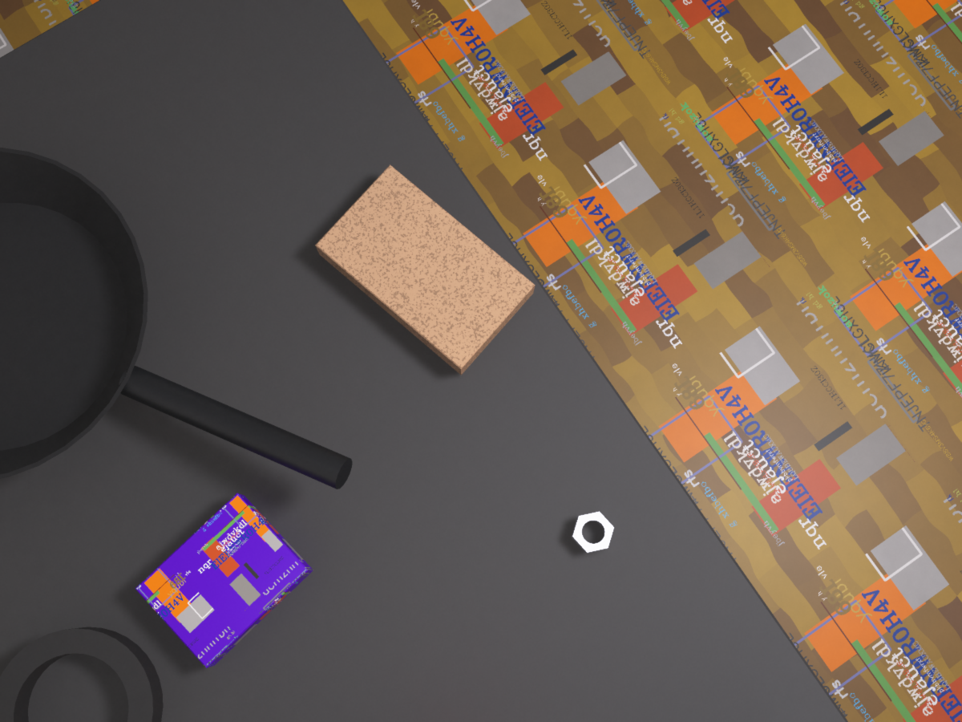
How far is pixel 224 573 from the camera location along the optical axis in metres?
0.737

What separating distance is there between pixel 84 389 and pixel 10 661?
0.627 ft

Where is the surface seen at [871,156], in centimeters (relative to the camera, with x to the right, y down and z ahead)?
(53.9, -28.1, 149.5)

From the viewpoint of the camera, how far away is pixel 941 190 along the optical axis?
4.877 feet

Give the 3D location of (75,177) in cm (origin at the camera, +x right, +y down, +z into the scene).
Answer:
(-28.9, -13.0, 77.2)

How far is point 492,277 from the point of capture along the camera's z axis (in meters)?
0.780

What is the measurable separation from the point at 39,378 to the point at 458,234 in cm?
32.0

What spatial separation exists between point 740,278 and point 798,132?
0.747 feet

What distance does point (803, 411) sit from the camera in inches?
56.08

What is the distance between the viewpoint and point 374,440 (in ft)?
2.564

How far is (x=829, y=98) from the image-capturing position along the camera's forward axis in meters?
1.511

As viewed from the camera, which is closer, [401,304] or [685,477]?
[401,304]

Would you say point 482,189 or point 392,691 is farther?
point 482,189

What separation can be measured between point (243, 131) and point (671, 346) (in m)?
0.767

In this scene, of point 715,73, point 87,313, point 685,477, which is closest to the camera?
point 87,313

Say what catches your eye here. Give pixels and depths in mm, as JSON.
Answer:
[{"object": "nut", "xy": [604, 525], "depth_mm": 758}]

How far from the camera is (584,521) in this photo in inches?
29.85

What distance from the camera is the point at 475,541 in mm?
768
